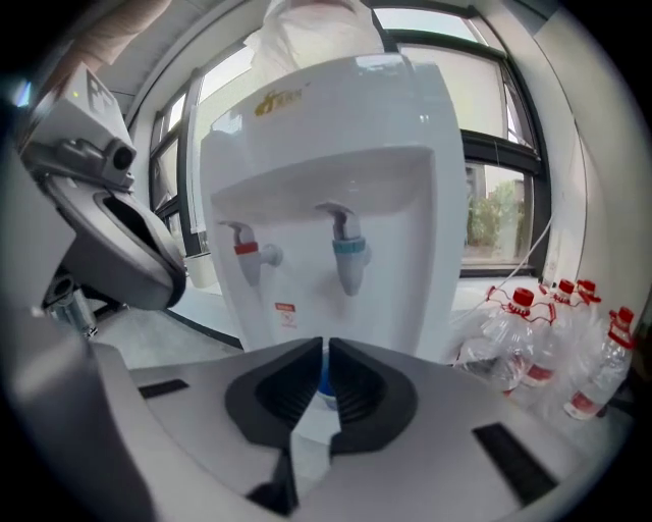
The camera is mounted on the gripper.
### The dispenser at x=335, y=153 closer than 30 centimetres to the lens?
Yes.

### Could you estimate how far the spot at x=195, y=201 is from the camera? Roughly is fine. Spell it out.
One hundred four centimetres.

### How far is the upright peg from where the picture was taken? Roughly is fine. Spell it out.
Not found.

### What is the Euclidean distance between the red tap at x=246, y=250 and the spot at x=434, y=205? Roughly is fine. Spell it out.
Eighteen centimetres.

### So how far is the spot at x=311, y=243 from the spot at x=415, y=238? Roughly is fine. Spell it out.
Eleven centimetres.

